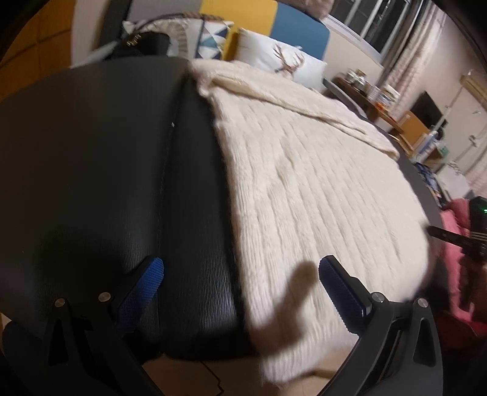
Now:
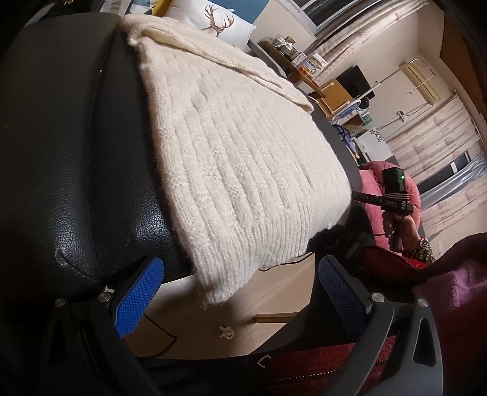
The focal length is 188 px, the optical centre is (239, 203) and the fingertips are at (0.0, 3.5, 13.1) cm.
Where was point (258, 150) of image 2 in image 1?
[349, 229]
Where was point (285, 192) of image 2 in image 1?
[371, 277]
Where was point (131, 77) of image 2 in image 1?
[206, 138]
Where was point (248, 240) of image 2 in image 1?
[323, 336]
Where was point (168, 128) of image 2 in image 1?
[249, 213]
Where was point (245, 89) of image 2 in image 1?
[332, 143]
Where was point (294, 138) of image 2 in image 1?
[384, 199]
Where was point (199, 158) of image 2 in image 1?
[283, 249]
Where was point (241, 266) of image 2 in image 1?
[310, 355]
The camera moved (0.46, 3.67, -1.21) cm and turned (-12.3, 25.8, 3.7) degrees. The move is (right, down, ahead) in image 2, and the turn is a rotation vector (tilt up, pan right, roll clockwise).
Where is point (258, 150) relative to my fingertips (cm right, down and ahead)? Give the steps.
In image 1: (349, 229)
Lens distortion: too large to triangulate
Estimated depth ≈ 18.4 cm
Right of the camera = (x - centre x) · depth / focal length = (258 - 239) · 18.4 / 188 = 1.9 cm
Down from the camera = (y - centre y) · depth / focal length = (150 - 203) · 18.4 / 188 = -5.2 cm
From the fingertips = (right, down, depth) - fingertips = (1.9, -5.2, 18.4) - (0.0, 3.5, 13.1) = (1.9, -8.7, 5.3) cm
Between the fingers? no
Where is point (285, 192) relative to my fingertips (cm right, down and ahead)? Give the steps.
In image 1: (371, 277)
Lens distortion: too large to triangulate
Estimated depth ≈ 18.2 cm
Right of the camera = (x - centre x) · depth / focal length = (285 - 239) · 18.2 / 188 = 4.5 cm
Down from the camera = (y - centre y) · depth / focal length = (192 - 203) · 18.2 / 188 = -1.1 cm
From the fingertips = (right, down, depth) - fingertips = (4.5, -1.1, 18.2) - (0.0, 3.5, 13.1) = (4.5, -4.6, 5.1) cm
Between the fingers? no
